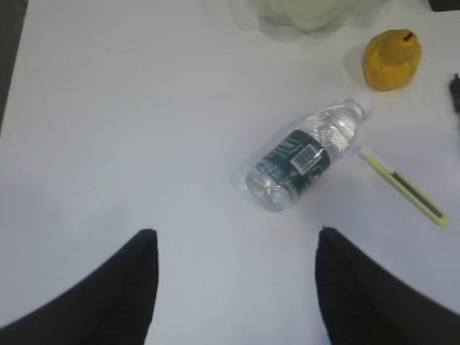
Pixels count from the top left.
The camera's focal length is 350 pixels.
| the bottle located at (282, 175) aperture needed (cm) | 5.6 |
